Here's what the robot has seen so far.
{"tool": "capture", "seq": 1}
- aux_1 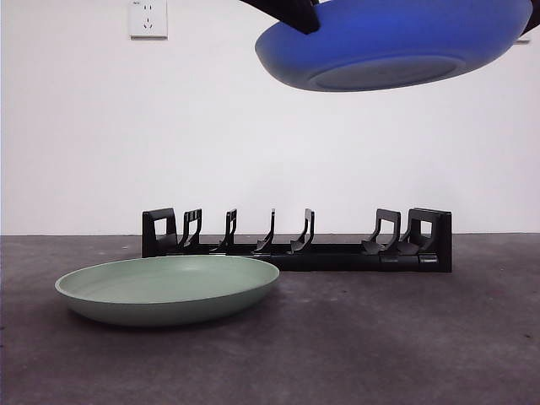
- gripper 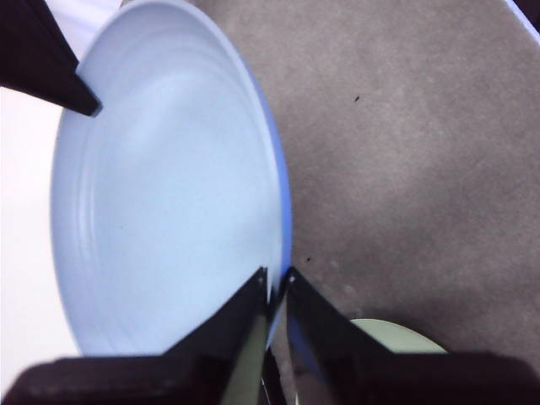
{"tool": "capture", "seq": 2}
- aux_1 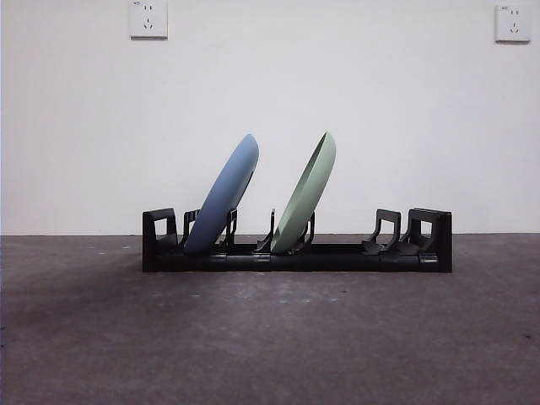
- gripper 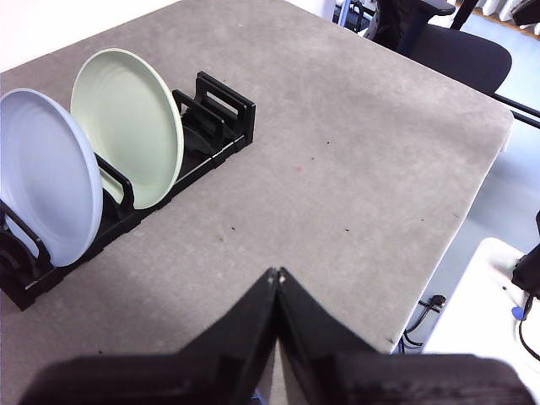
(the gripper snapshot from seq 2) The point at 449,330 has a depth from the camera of 47.8 centimetres.
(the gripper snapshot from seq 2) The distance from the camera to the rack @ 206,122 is 62.4 centimetres.
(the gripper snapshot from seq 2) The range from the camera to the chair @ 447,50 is 153.2 centimetres.
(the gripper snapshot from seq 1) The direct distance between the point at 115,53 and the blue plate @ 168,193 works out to 7.2 centimetres.
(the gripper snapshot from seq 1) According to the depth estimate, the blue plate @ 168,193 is 19.5 centimetres from the camera.
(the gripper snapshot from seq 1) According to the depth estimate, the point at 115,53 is 18.8 centimetres from the camera.
